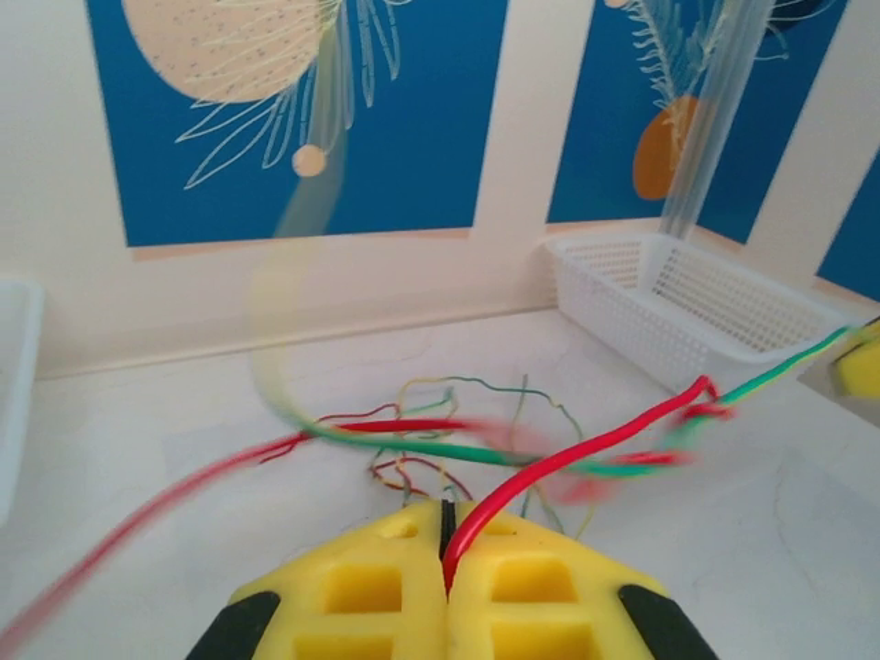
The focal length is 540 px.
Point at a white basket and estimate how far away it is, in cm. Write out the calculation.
Location: (657, 322)
Endpoints: (554, 262), (781, 360)
Size in pixels = sqrt((781 - 554)^2 + (360 - 262)^2) = 247 px
True size ≈ 30.9 cm
Distance from the camera = focal length * true size / size in pixels = 540 * 30.9 / 247 = 67.6 cm
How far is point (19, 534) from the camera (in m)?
0.392
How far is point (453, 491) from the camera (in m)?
0.481
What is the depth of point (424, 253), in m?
0.721
